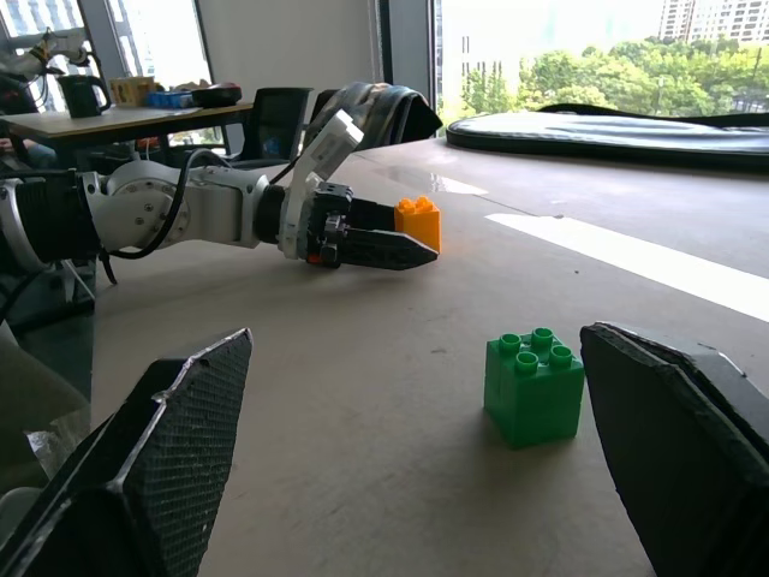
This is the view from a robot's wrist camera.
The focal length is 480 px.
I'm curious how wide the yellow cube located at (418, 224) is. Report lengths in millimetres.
To fit around the yellow cube located at (418, 224), the fingers should spread 36 millimetres.

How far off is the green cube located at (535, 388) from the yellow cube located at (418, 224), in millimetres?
As the crow flies, the yellow cube located at (418, 224) to the green cube located at (535, 388) is 205 millimetres.

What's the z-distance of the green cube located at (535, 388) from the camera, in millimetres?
The green cube located at (535, 388) lies at roughly 192 millimetres from the camera.

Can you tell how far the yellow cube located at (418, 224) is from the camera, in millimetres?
Relative to the camera, the yellow cube located at (418, 224) sits at a depth of 373 millimetres.

